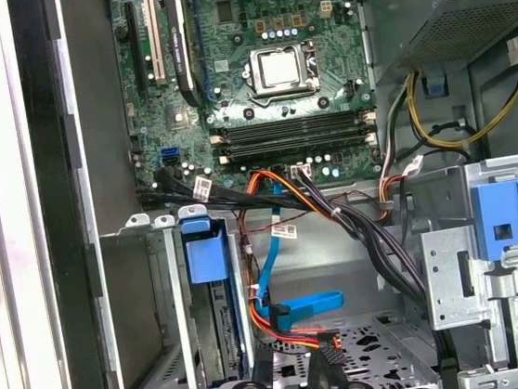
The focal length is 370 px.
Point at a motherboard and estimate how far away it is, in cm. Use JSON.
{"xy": [243, 84], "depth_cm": 36.8}
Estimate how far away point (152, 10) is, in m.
0.350
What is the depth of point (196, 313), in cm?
23.3
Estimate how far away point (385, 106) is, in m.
0.380
